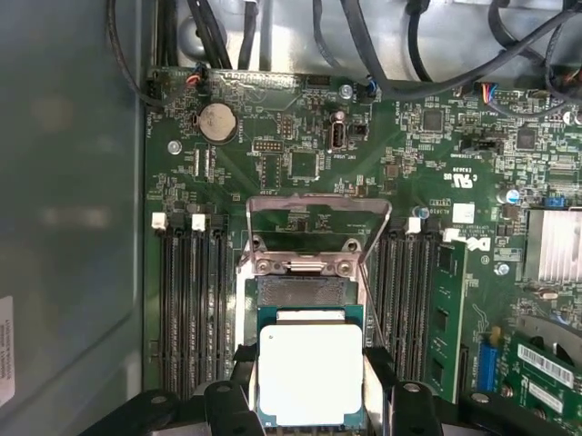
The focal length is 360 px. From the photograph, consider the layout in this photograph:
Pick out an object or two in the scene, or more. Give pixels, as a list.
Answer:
- open motherboard socket [306, 292]

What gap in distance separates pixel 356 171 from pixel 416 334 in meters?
0.10

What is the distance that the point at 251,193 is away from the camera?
206 mm

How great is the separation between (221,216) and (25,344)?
104 millimetres

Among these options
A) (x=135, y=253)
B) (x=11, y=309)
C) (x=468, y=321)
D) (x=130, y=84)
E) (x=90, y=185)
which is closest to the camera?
(x=11, y=309)

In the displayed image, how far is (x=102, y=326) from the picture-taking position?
162 millimetres

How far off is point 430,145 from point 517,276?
9.8 cm

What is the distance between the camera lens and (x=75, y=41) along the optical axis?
12.8 cm

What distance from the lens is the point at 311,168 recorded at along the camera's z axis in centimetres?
20.7

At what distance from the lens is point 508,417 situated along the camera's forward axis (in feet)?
0.30

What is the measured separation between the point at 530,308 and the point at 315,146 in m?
0.17

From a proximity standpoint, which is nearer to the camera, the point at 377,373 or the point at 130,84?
the point at 377,373

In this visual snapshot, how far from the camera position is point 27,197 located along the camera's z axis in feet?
0.35

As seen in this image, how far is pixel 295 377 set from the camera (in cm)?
14.2

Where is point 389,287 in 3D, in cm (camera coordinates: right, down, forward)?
(5.8, 3.8, 21.2)

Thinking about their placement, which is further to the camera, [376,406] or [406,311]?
[406,311]

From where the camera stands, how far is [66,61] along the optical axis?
0.404 ft

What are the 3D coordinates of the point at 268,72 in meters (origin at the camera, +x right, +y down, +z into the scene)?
(-0.012, -0.084, 0.201)
